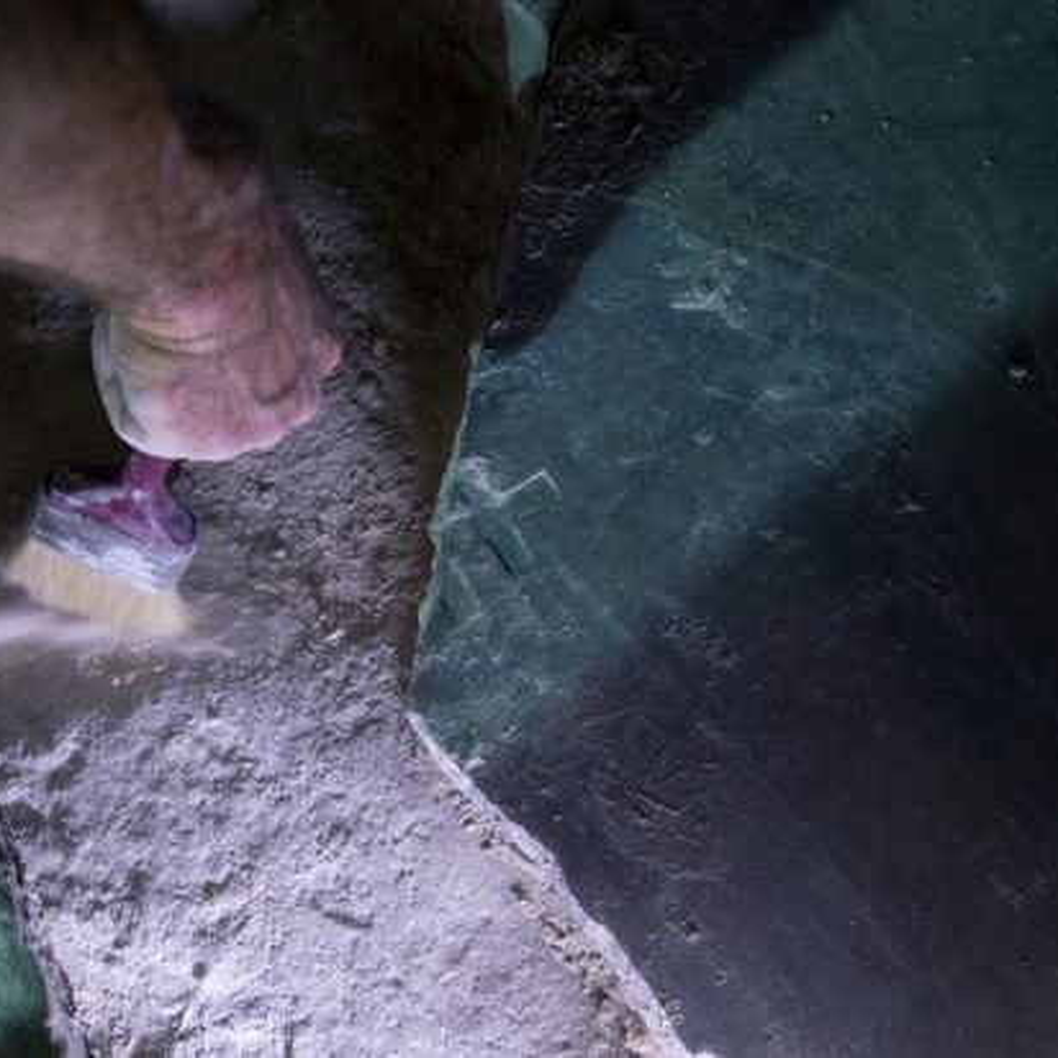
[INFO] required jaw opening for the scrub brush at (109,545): 7.5 cm.
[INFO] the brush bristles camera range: 87.4 cm.
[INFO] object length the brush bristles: 8.7 cm.
